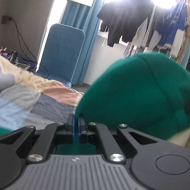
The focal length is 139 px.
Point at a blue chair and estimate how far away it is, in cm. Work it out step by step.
Pixel: (62, 55)
Endpoints: (44, 48), (78, 59)
Size in the image = √((78 - 44)² + (59 - 48)²) = 36 px
Real size ≈ 37.7 cm
Depth = focal length × real size / size in the image = 139 × 37.7 / 36 = 145.6 cm
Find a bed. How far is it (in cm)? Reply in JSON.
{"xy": [6, 96], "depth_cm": 60.2}
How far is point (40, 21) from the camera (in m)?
1.257
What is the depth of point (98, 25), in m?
2.061
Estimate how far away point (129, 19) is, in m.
1.158
